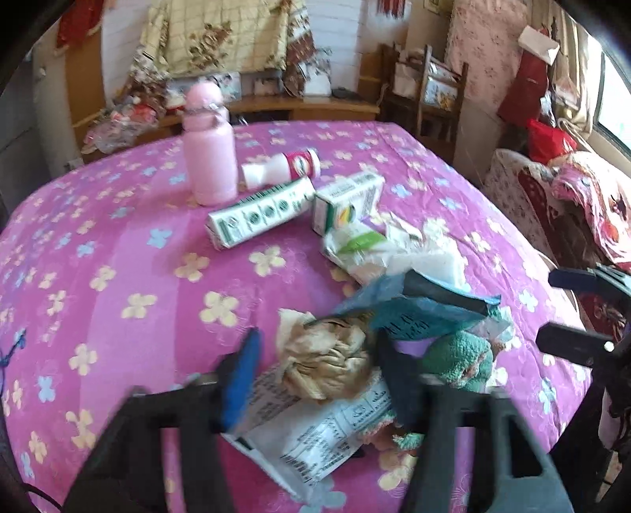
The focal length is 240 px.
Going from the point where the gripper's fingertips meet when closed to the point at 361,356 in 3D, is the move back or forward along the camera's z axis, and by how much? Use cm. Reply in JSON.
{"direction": "back", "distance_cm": 2.8}

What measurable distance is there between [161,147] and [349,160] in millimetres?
484

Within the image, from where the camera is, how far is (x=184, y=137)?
0.764 ft

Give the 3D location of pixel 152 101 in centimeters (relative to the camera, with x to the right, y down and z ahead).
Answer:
(-88.7, -92.3, 84.4)

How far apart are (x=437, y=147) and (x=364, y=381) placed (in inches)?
63.85

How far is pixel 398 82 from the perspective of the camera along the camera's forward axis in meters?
1.172

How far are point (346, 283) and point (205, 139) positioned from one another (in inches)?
9.01

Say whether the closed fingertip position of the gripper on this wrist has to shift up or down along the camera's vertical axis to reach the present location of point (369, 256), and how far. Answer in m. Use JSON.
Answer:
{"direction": "up", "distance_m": 0.048}

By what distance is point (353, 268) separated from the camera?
0.717 ft

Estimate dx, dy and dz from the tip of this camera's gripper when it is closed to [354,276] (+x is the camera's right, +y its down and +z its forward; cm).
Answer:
(3.6, -3.0, 8.8)

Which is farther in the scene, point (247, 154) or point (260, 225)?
point (247, 154)

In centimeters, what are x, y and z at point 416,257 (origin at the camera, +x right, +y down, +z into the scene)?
(7.9, -1.1, 17.7)

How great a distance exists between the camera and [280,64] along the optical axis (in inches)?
36.79

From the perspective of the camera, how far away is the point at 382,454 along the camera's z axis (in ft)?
0.430

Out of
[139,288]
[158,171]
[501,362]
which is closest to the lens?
[501,362]

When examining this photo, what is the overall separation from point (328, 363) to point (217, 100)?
0.956ft

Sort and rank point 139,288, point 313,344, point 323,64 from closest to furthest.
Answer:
1. point 313,344
2. point 139,288
3. point 323,64

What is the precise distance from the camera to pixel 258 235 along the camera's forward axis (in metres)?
0.268

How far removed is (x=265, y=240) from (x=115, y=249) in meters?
0.210

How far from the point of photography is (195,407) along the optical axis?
6.0 centimetres

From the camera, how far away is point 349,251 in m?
0.229

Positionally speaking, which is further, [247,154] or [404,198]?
[247,154]

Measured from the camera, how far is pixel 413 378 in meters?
0.076

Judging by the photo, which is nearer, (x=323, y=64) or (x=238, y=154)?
(x=238, y=154)

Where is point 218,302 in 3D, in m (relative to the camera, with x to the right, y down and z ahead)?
(-0.087, 0.029, 0.207)

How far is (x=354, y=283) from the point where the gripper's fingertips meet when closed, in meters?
0.111

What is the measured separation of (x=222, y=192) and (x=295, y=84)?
1308 millimetres
